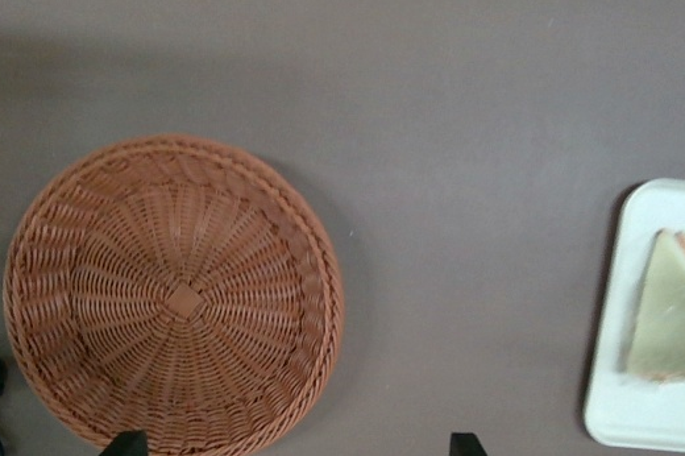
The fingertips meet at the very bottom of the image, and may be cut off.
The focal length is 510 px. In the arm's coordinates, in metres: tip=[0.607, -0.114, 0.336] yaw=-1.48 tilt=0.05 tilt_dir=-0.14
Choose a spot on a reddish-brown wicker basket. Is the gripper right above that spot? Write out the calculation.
Reddish-brown wicker basket: at (174, 287)
Going straight down, the gripper lands at: (321, 299)
Offset right in the picture ≈ -0.138 m
Offset up in the picture ≈ 0.006 m
Picture right, in the arm's axes = (cos(yaw), sin(yaw)) = (cos(-1.48), sin(-1.48)) = (0.091, -0.996)
Picture up, in the arm's axes = (-sin(yaw), cos(yaw)) = (0.996, 0.091)
Move = offset right × picture right + offset up × picture up = -0.138 × (0.091, -0.996) + 0.006 × (0.996, 0.091) = (-0.007, 0.138) m
Target = tip + move = (0.607, -0.114) + (-0.007, 0.138) = (0.600, 0.024) m
Distance to move = √((-0.007)² + 0.138²) = 0.138 m
Lined up (within 0.02 m)? 0.138 ≥ 0.02, so no
